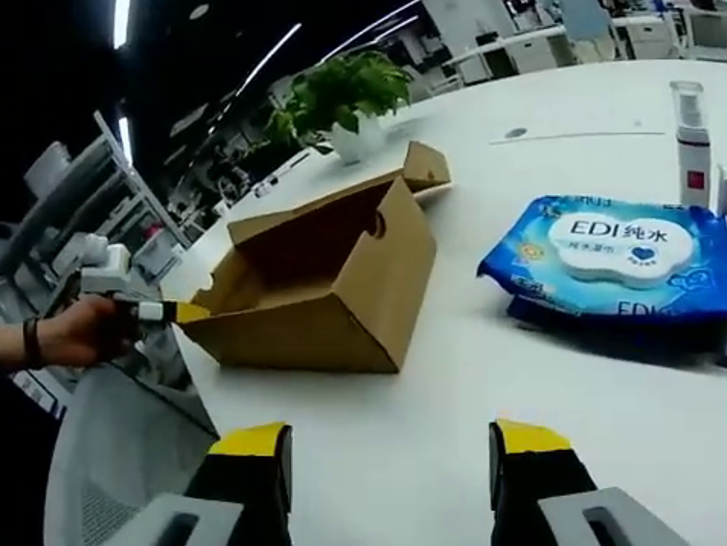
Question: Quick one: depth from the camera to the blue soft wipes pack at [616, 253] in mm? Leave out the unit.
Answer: 155

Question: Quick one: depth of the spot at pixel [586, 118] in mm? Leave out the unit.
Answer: 385

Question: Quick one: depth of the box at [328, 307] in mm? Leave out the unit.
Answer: 208

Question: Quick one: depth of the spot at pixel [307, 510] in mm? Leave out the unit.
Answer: 182

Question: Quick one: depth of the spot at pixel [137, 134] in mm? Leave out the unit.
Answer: 3908

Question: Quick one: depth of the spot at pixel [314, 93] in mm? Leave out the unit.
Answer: 655

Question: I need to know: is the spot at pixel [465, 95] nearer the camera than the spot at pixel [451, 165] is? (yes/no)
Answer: no

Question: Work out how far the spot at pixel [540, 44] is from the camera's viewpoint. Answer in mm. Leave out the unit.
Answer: 2017

